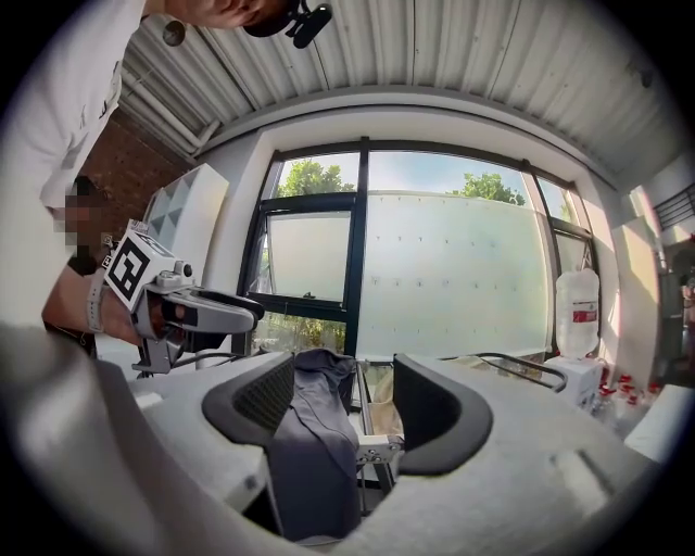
| 3D distance between pixel [374, 311] and pixel [256, 260] | 1.03 meters. |
| further back: pixel [439, 274] or pixel [344, 240] | Pixel [344, 240]. |
| pixel [256, 260] z distance from camera | 1.30 meters. |
| farther target (pixel [294, 236], pixel [328, 336]) | Pixel [294, 236]. |
